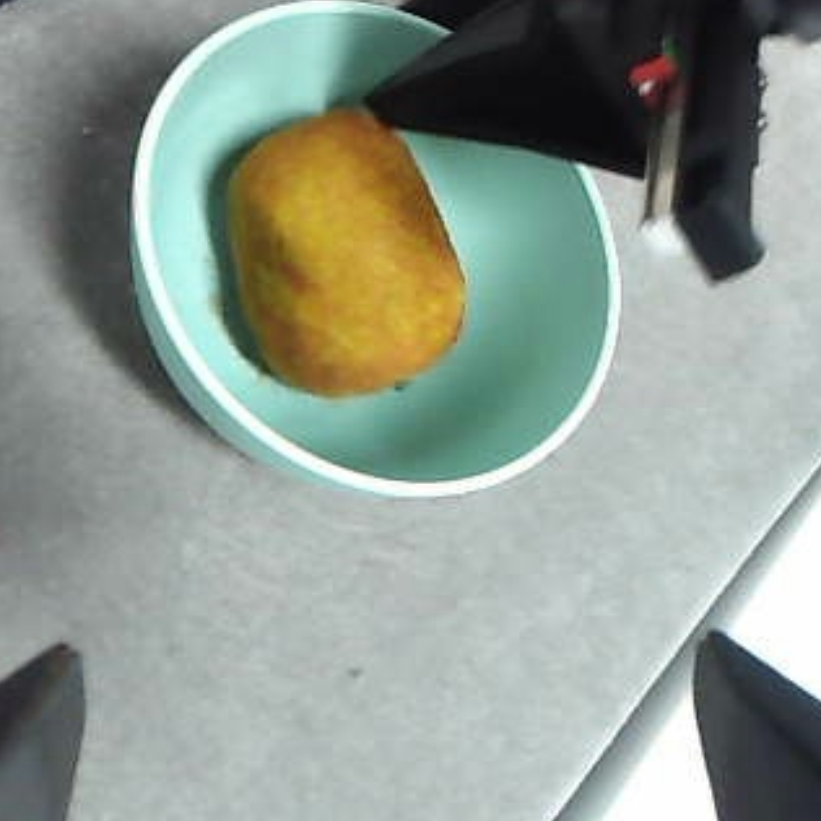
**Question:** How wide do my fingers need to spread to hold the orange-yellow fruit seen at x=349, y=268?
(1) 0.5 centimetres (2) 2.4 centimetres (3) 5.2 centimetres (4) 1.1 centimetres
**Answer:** (3)

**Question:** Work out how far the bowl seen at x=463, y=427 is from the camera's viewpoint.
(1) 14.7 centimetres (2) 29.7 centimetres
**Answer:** (2)

